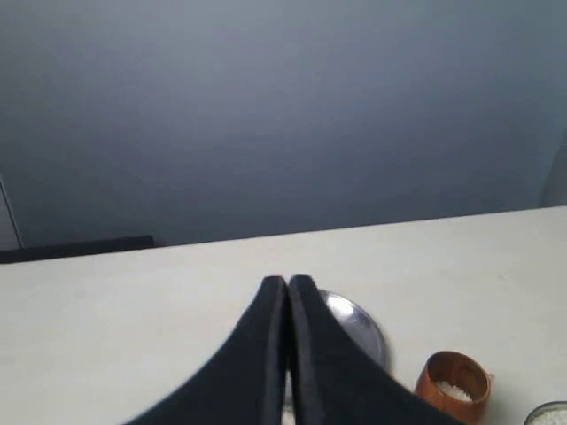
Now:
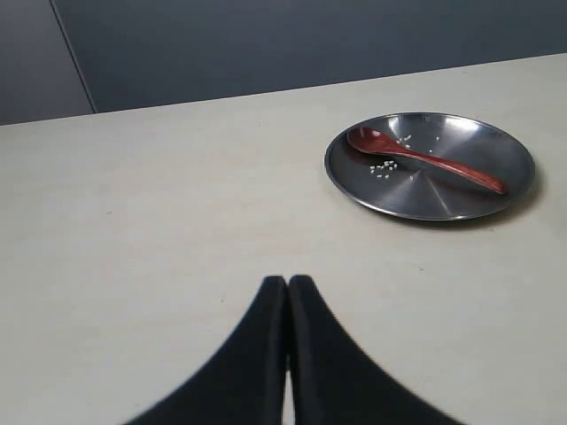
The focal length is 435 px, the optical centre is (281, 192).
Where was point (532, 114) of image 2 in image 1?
[392, 289]
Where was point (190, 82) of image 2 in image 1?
[114, 204]
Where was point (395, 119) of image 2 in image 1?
hidden
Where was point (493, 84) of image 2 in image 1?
[367, 251]
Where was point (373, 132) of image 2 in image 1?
hidden
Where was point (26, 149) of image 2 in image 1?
out of view
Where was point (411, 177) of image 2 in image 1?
hidden
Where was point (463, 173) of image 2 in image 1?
hidden
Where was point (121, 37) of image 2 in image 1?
[50, 165]
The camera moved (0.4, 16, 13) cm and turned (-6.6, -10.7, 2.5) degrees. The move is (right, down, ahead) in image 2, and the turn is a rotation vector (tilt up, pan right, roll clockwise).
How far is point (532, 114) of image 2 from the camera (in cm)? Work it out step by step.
Same point in image 1: (392, 289)
Lens distortion: small
Corrected for the turn = (392, 289) rotated by (6.6, 10.7, -2.5) degrees = (484, 235)
Disparity in y = 235 − 114 = 121 px
Pixels from centre = 235 − 192 = 43 px
Depth = (focal length × move down − pixels from centre × move ahead) / disparity = (435 × 16 − 43 × 13) / 121 = (6960 − 559) / 121 = 6401 / 121 = 52.9 cm
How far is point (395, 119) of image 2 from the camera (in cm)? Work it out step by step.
Same point in image 1: hidden, so can't triangulate
Depth by eye ≈ 52.7 cm
